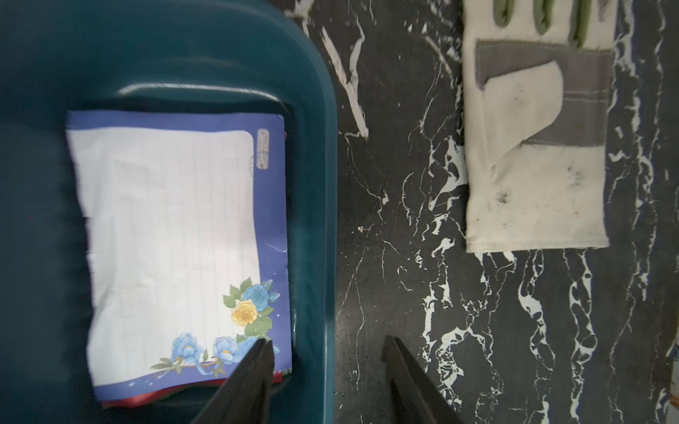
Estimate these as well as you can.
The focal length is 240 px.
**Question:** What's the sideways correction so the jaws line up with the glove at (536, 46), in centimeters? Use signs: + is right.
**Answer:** 17

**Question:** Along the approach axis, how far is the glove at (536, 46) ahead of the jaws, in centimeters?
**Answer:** 17

